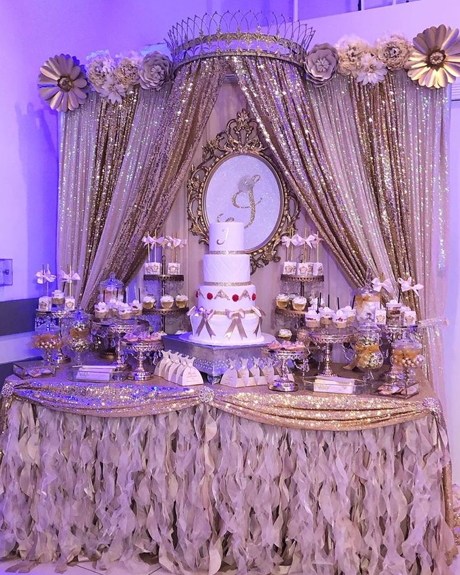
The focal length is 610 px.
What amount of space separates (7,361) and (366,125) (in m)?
2.34

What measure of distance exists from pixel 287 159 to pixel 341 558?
74.7 inches

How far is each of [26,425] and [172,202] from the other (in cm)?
139

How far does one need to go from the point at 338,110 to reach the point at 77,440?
2.09 metres

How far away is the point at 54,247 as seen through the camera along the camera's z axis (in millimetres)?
3699

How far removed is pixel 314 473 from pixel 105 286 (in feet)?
5.02

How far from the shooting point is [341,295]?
3313mm

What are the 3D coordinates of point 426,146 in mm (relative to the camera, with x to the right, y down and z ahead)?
(982, -703, 3029)

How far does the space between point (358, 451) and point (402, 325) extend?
673mm

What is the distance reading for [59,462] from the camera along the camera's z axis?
2832mm

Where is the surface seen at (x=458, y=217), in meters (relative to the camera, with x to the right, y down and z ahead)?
(1.23, -0.38, 3.25)

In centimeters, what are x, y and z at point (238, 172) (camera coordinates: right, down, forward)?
(5, -65, 343)

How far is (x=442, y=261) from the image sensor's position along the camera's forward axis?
304cm

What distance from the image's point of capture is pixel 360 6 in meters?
3.87

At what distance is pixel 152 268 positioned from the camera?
134 inches

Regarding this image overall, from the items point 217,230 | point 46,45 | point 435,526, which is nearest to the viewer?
point 435,526

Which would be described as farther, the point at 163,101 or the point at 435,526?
the point at 163,101

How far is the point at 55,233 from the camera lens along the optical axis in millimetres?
3700

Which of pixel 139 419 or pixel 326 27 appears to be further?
pixel 326 27

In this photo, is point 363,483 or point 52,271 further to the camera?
point 52,271

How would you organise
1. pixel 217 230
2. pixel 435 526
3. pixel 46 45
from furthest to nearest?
1. pixel 46 45
2. pixel 217 230
3. pixel 435 526

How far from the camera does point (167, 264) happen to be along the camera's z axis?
350 centimetres

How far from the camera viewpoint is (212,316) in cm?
295
